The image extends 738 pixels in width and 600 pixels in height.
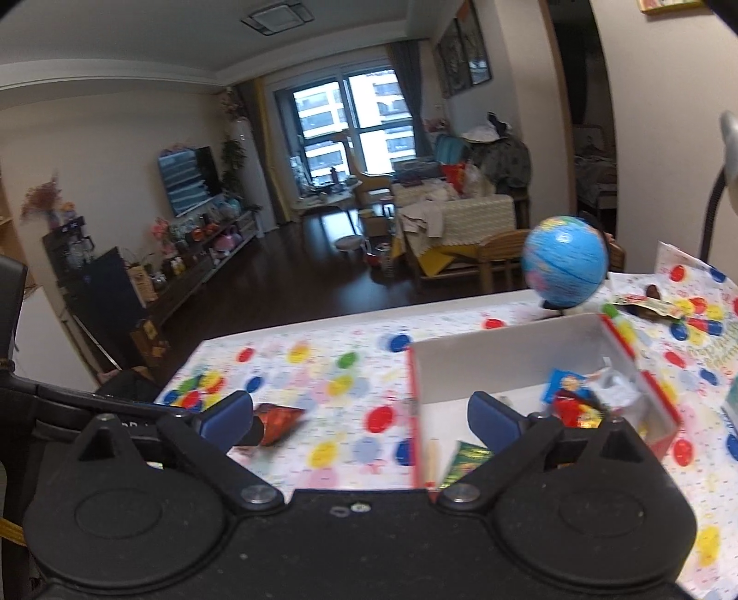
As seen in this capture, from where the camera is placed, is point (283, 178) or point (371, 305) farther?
point (283, 178)

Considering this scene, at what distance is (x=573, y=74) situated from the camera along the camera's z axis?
323.2cm

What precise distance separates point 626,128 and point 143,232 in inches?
139.27

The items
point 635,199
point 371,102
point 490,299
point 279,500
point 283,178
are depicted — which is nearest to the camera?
point 279,500

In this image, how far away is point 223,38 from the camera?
2.597 m

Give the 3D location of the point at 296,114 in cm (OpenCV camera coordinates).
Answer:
(-96.2, -295.2, 439.9)

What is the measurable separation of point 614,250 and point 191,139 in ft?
14.337

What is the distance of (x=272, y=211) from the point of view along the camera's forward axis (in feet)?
15.560

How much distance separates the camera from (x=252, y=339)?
0.747 m

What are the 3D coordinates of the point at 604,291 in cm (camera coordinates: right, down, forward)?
(50.5, -4.9, 58.6)

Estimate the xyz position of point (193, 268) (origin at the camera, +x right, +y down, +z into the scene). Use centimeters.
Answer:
(-163.1, -44.2, 302.3)

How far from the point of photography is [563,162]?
5.789 ft

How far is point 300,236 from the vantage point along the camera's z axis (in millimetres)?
4100

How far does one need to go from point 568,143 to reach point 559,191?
33.4 cm

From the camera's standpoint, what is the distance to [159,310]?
2.442 metres

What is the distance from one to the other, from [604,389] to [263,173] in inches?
197.57

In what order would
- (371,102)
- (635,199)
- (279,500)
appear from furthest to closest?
(371,102), (635,199), (279,500)

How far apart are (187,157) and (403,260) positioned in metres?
2.904

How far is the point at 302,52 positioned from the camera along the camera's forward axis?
342.3 centimetres

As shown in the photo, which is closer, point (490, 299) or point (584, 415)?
point (584, 415)

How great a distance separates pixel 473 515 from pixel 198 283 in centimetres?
341.8

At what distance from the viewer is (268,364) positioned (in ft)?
2.141

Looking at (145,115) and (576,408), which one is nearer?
(576,408)
